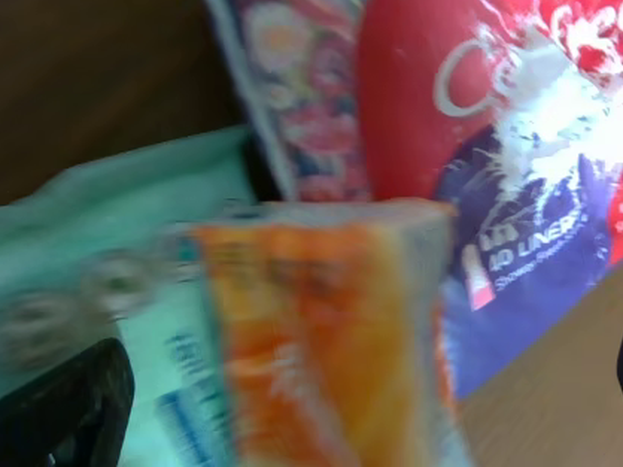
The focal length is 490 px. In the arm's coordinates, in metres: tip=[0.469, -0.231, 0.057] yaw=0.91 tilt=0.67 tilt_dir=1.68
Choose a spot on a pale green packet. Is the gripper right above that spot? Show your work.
Pale green packet: at (17, 275)
Spot straight below the gripper: (361, 374)
Offset right in the image ≈ -0.060 m
Offset up in the image ≈ 0.018 m
Image right, in the arm's axes = (cos(yaw), sin(yaw)) = (cos(0.91), sin(0.91)) = (0.614, 0.790)
Image up, in the arm's axes = (-sin(yaw), cos(yaw)) = (-0.790, 0.614)
Move = offset right × image right + offset up × image up = -0.060 × (0.614, 0.790) + 0.018 × (-0.790, 0.614) = (-0.051, -0.036) m
New position = tip + move = (0.469, -0.231) + (-0.051, -0.036) = (0.418, -0.267) m
Distance to move = √((-0.051)² + (-0.036)²) = 0.062 m
Lined up (within 0.02 m)? 0.062 ≥ 0.02, so no
